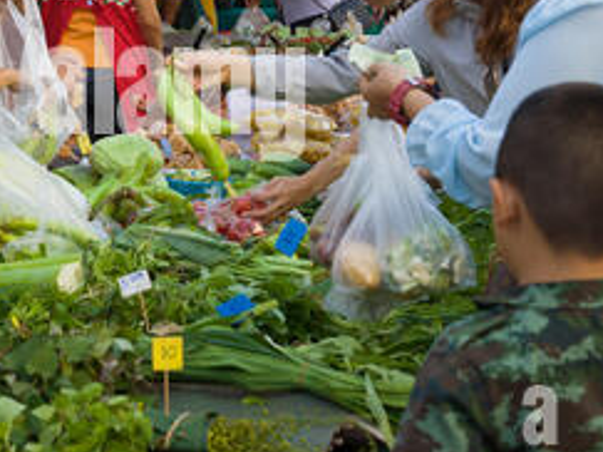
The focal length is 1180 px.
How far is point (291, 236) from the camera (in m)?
3.13
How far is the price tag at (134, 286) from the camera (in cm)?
269.3
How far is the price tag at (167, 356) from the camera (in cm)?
233.6
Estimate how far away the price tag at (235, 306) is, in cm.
282.6
